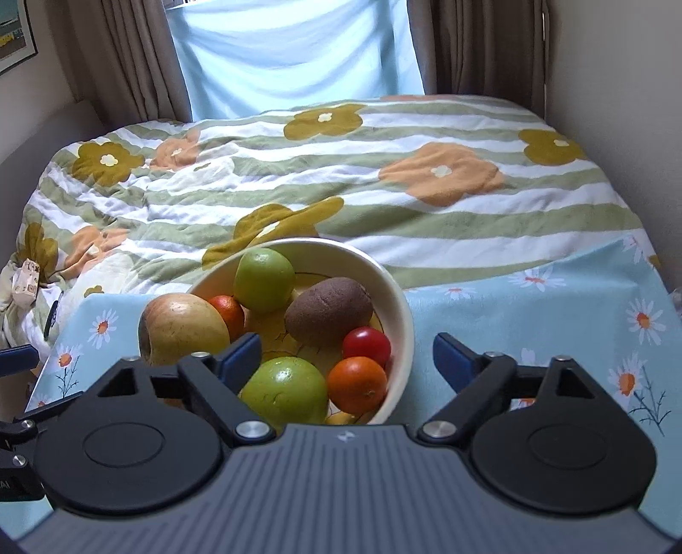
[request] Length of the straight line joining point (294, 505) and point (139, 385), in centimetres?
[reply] ~5.6 cm.
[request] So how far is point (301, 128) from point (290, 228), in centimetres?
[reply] ~50.1 cm.
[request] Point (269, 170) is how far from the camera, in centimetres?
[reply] ~81.9 cm.
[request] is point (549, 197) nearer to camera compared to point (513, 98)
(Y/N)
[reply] Y.
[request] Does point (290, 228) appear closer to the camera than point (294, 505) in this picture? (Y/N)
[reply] N.
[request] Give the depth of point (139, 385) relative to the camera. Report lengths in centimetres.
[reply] ~6.7 cm.
